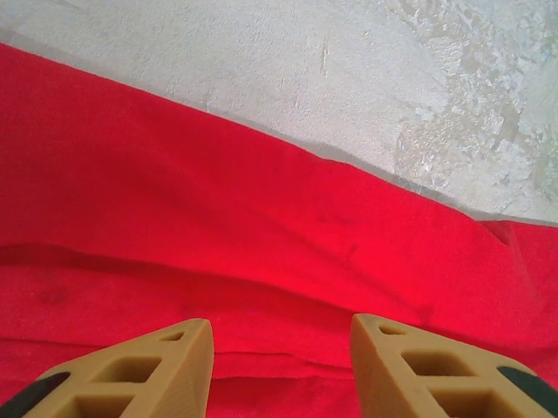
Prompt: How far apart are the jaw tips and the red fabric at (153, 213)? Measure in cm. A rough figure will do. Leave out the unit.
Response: 9

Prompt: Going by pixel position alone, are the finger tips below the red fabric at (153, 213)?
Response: yes

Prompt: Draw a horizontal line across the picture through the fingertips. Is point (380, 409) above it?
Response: no

